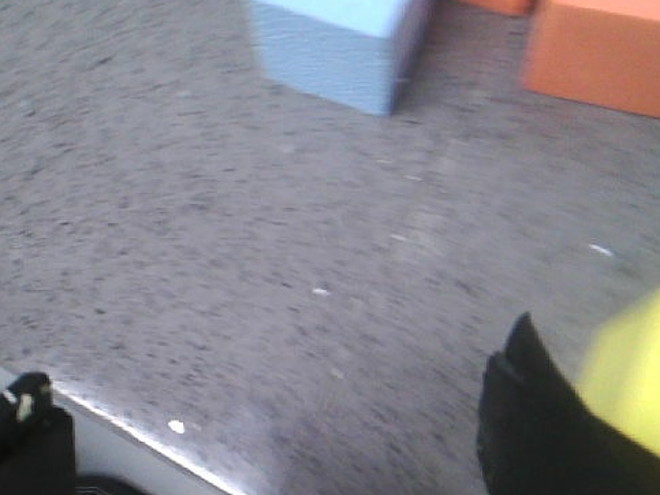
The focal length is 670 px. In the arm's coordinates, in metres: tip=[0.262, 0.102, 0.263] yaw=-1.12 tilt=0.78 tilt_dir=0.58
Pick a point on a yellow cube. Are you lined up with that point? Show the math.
Yellow cube: at (638, 380)
Where the gripper would land if lowered straight down: (323, 475)
Error right in the picture ≈ 0.095 m
Error up in the picture ≈ 0.020 m
Picture right, in the arm's axes = (cos(yaw), sin(yaw)) = (cos(-1.12), sin(-1.12)) = (0.436, -0.900)
Picture up, in the arm's axes = (-sin(yaw), cos(yaw)) = (0.900, 0.436)
Move = error right × picture right + error up × picture up = 0.095 × (0.436, -0.900) + 0.020 × (0.900, 0.436) = (0.059, -0.077) m
Target = tip + move = (0.262, 0.102) + (0.059, -0.077) = (0.321, 0.025) m
Distance to move = √(0.059² + (-0.077)²) = 0.097 m
Lined up (within 0.02 m)? 0.097 ≥ 0.02, so no
